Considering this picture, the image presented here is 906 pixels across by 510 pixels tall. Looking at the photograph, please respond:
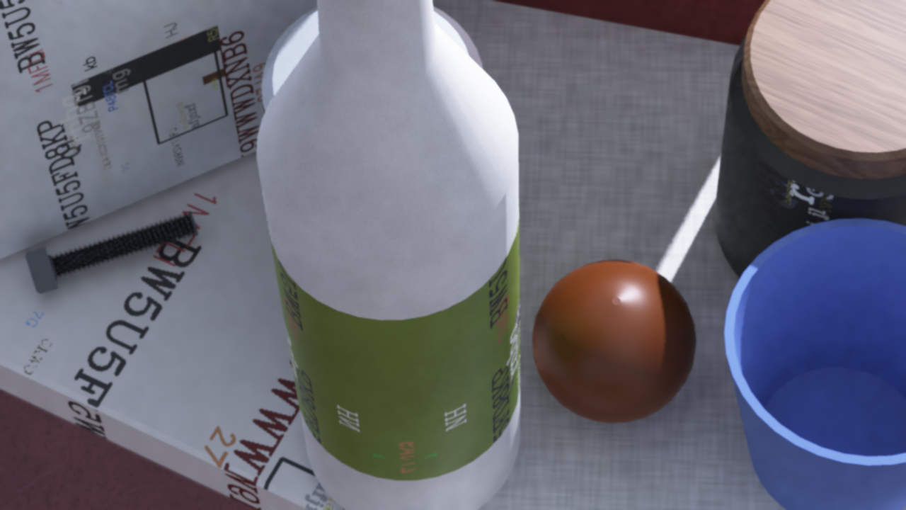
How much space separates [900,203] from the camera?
842 millimetres

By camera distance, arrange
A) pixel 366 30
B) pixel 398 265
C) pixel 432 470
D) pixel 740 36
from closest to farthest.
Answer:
pixel 366 30 < pixel 398 265 < pixel 432 470 < pixel 740 36

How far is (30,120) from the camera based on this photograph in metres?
0.88

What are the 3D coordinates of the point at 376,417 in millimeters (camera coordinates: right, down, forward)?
(-24, 51, 806)

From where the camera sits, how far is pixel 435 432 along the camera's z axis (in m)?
0.82

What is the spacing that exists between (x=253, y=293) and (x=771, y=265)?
19.9 cm

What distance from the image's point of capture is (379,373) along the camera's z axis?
78.0cm

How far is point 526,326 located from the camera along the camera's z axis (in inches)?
36.16

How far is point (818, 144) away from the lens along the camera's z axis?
82.5 cm

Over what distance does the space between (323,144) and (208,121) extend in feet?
0.76

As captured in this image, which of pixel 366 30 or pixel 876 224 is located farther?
pixel 876 224

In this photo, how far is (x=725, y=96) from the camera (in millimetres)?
966

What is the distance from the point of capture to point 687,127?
96.0 cm

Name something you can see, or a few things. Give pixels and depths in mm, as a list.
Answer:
- ball (614, 341): 854 mm

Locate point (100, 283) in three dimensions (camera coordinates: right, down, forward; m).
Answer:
(-0.129, 0.011, 0.935)

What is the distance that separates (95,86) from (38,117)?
0.074 ft

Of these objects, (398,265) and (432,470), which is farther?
(432,470)

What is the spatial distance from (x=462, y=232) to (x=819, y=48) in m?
0.18
